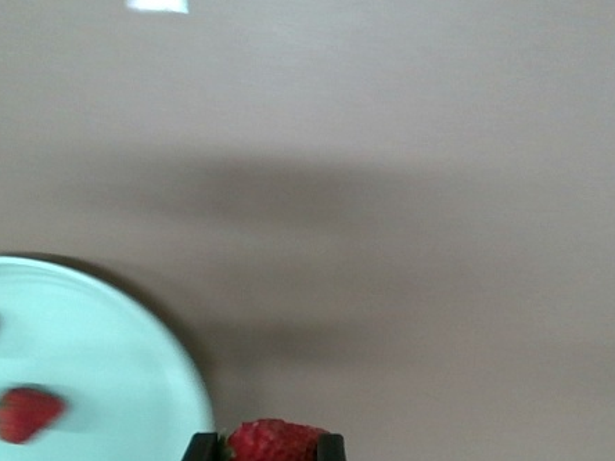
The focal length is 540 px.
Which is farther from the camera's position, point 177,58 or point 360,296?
point 360,296

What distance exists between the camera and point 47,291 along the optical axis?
289 millimetres

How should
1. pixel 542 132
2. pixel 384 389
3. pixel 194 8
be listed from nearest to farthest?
pixel 194 8 < pixel 542 132 < pixel 384 389

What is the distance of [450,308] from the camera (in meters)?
0.304

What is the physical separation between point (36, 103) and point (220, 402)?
0.192m

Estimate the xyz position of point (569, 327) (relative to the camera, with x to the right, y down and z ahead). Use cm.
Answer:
(15.2, 5.7, 31.0)

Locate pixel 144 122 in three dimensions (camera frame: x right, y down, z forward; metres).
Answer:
(-0.082, -0.054, 0.273)

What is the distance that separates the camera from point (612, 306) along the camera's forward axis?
0.308m

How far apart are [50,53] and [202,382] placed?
0.633 ft

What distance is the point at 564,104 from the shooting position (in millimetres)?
279

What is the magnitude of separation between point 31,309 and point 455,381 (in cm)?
24.7

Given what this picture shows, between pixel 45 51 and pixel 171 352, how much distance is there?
16.3 cm

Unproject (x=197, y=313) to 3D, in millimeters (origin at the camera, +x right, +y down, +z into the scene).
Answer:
(-62, 47, 300)

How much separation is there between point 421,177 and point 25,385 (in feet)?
0.834

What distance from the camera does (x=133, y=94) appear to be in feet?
0.886

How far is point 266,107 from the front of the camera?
0.274 metres

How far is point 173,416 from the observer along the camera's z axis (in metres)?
0.304

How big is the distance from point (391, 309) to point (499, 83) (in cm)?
13.1

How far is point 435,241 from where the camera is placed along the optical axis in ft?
0.966

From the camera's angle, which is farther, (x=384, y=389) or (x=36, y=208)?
(x=384, y=389)

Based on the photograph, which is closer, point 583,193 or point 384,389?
point 583,193

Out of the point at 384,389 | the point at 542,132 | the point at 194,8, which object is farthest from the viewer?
the point at 384,389

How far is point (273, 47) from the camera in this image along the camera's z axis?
0.877ft
